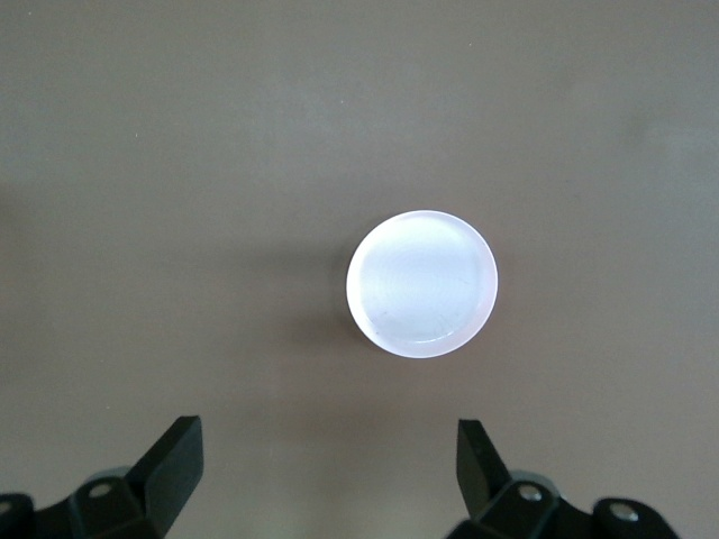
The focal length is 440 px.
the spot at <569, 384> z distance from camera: 571 mm
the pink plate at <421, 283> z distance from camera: 537 mm
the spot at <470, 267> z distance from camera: 534 mm
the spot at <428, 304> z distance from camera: 541 mm
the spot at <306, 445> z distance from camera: 575 mm
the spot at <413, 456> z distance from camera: 582 mm
